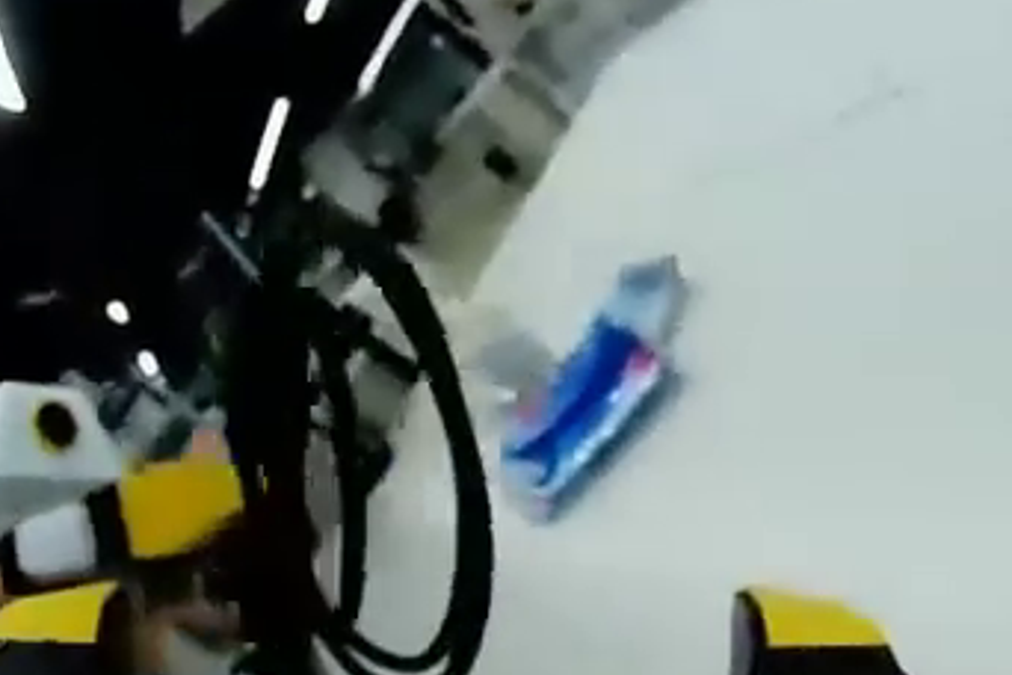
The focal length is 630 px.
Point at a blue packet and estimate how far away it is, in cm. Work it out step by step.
Position in the image: (599, 389)
Opposite edges: (518, 500), (682, 278)
Span in pixels = sqrt((682 - 518)^2 + (500 - 278)^2) = 276 px
Real span: about 20.1 cm
Distance from the camera = focal length * real span / span in pixels = 630 * 20.1 / 276 = 45.9 cm
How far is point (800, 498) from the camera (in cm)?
24.0
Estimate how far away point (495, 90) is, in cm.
435.1
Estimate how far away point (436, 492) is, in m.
0.616
